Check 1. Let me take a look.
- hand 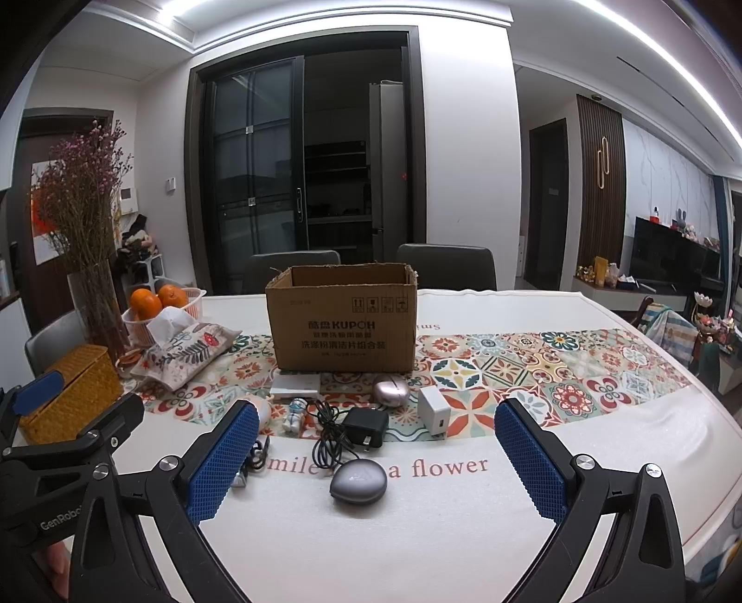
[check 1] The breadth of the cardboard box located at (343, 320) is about 23 centimetres.
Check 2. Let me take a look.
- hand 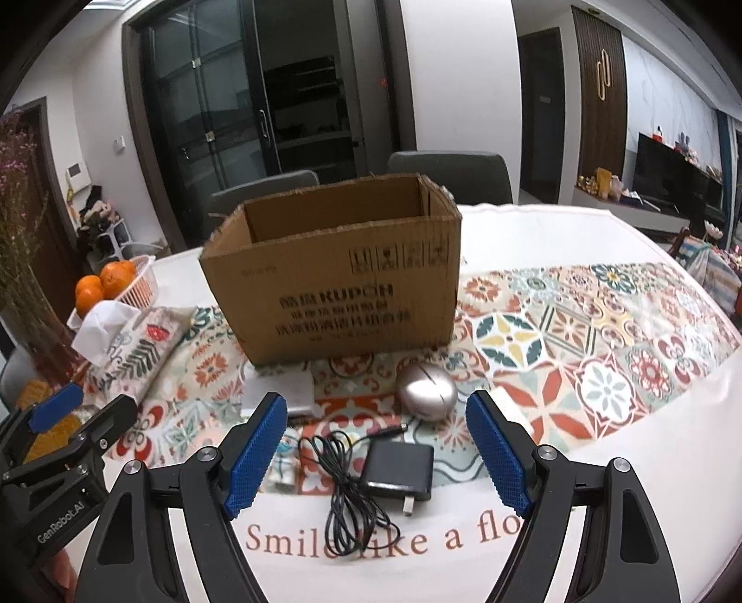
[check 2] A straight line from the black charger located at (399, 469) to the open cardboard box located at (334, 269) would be 16 centimetres long.
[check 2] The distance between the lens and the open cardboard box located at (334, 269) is 23 centimetres.
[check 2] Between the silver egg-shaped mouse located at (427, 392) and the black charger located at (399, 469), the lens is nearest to the black charger.
